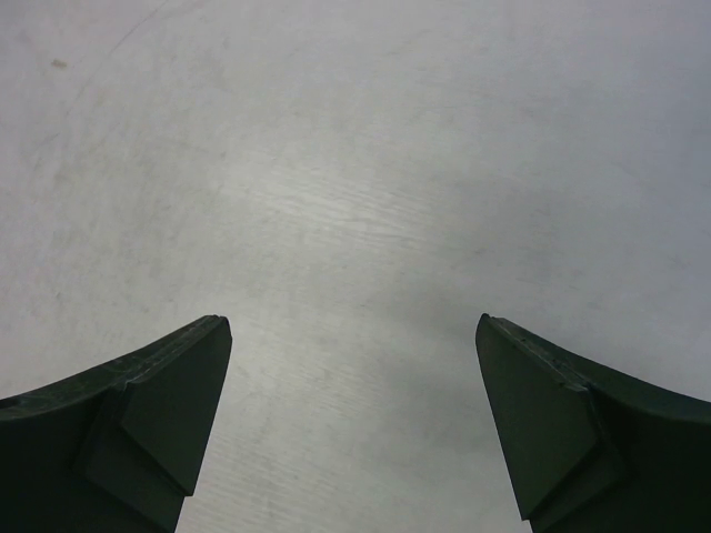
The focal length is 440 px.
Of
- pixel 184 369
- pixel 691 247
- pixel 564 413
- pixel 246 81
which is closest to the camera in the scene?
pixel 564 413

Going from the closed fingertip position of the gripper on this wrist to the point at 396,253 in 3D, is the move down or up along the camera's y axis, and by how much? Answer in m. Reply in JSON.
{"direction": "up", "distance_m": 0.026}

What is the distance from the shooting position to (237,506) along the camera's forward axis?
0.296 meters

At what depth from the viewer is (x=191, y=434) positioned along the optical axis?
11.4 centimetres

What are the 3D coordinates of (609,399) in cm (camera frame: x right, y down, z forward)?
(4.4, 2.3, 7.5)

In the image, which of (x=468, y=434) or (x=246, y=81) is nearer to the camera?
(x=468, y=434)

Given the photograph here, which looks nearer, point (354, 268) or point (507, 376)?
point (507, 376)

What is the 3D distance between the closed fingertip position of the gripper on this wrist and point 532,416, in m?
0.068

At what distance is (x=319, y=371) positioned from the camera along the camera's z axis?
0.950ft

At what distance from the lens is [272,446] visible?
0.962 feet

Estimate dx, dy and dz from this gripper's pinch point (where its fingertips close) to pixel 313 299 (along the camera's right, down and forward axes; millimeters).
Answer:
(-23, 4, 141)

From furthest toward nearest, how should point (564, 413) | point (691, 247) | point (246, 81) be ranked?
point (246, 81) → point (691, 247) → point (564, 413)

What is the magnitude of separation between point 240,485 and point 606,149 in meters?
0.323

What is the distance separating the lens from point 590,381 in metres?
0.085

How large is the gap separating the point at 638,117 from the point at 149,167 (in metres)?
0.321

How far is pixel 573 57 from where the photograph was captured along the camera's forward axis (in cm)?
26.9

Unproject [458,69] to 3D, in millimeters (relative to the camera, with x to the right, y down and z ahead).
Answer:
(67, -125, 278)

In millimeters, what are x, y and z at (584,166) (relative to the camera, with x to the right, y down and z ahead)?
(143, -61, 268)

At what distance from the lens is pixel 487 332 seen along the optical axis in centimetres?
13.6

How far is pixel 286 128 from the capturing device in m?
0.293

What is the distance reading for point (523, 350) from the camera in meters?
0.106

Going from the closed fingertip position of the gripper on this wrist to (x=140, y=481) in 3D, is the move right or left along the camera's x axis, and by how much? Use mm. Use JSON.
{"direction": "left", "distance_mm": 40}

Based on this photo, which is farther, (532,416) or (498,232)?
(498,232)

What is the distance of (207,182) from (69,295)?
13.2 centimetres

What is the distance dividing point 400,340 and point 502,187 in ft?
0.383

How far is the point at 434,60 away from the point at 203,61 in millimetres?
158

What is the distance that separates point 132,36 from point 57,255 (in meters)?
0.167
